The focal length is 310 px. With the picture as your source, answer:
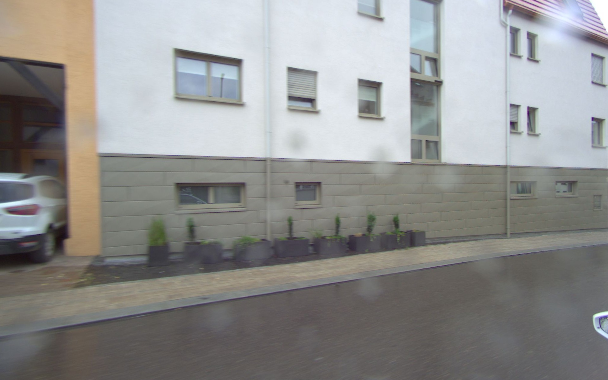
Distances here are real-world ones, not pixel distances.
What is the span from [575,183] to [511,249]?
8619 millimetres

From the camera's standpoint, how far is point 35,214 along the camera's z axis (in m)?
5.85

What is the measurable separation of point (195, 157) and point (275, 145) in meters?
1.94

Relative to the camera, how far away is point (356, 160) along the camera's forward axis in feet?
29.4

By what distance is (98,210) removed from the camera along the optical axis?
6.27 meters

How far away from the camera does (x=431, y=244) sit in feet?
30.0

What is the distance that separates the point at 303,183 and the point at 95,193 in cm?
476

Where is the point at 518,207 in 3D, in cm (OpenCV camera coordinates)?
(840, 58, 1234)

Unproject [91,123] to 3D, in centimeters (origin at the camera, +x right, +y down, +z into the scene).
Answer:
(-462, -141, 672)

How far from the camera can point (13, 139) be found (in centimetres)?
903

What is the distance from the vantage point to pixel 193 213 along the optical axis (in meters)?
7.08

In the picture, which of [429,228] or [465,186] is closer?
[429,228]

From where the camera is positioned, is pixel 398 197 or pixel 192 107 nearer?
pixel 192 107

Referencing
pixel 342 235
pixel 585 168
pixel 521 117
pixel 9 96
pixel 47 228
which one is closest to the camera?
pixel 47 228

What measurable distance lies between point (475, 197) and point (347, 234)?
5664 millimetres

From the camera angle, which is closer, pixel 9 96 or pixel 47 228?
pixel 47 228

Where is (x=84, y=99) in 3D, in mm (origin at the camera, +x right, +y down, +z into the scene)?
(-4731, -1899, 6635)

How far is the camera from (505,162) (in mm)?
11742

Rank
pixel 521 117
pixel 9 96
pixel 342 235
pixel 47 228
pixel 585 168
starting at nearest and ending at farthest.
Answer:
1. pixel 47 228
2. pixel 342 235
3. pixel 9 96
4. pixel 521 117
5. pixel 585 168

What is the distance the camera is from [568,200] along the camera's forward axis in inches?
546

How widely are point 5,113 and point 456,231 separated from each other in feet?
50.9

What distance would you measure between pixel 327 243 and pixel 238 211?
7.87ft

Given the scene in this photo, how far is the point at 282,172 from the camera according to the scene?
798 cm
